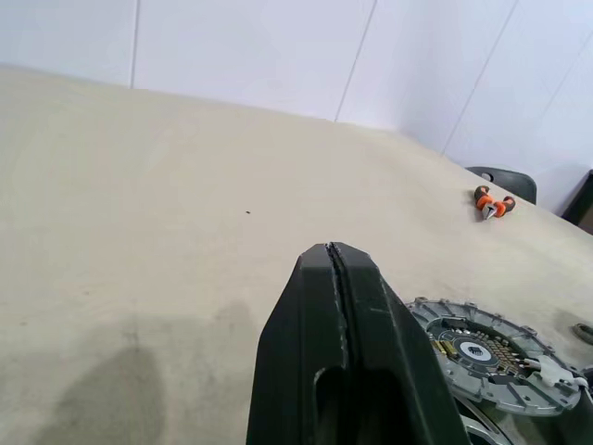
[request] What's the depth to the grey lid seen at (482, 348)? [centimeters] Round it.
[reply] 19 cm.
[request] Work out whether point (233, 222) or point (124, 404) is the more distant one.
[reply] Point (233, 222).
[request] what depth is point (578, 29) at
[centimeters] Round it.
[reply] 89 cm.
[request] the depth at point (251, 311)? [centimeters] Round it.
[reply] 19 cm.
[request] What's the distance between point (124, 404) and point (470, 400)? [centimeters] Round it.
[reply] 14 cm.
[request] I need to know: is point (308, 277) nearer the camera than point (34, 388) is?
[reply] Yes.
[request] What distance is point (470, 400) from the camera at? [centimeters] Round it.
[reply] 16 cm.
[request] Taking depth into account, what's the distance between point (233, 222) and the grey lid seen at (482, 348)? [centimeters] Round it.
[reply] 17 cm.
